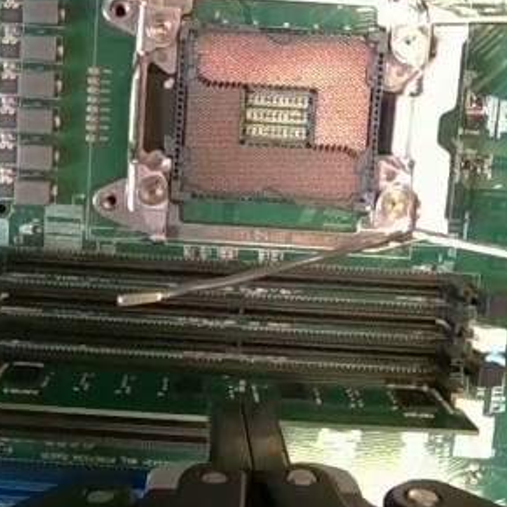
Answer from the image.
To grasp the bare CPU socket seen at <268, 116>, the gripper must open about 5.8 cm.
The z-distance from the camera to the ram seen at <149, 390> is 19.2 cm.
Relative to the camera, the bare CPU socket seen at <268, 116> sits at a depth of 20.1 cm.
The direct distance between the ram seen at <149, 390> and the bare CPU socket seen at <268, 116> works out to 8.5 cm.
